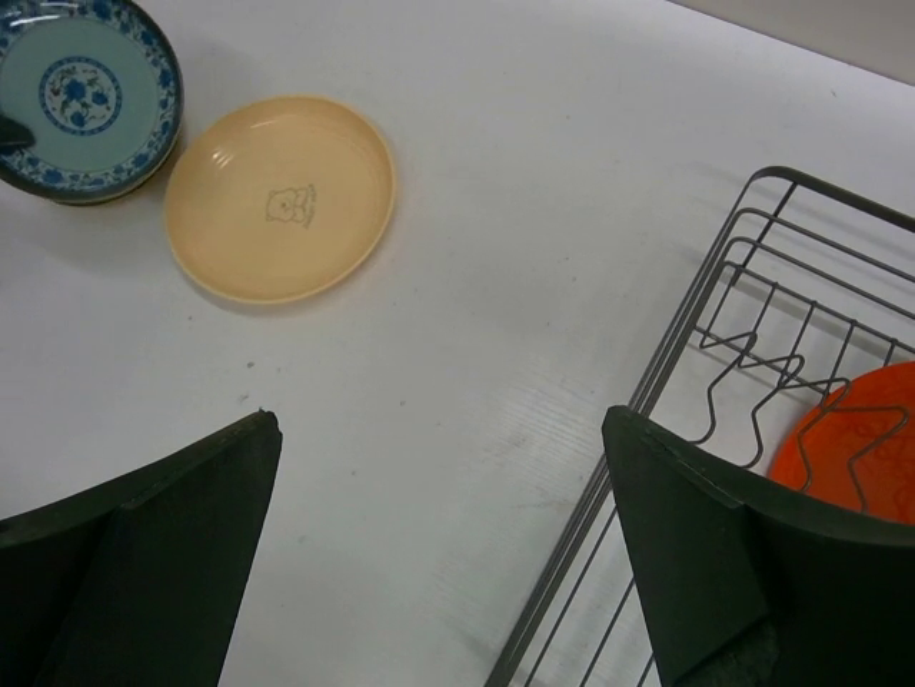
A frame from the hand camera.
Prompt: Getting the yellow plate located at <280, 196> to the rack located at <789, 311> means moving it which way on screen, right or left?
Response: Right.

Prompt: Which way does the yellow plate located at <280, 196> have to go in the picture to reach the rack located at <789, 311>? Up or down?
Response: Down.

Prompt: In the direction the gripper is pointing, would moving 150 millimetres leave the fingertips short of the yellow plate located at <280, 196>? Yes or no?
Response: Yes.

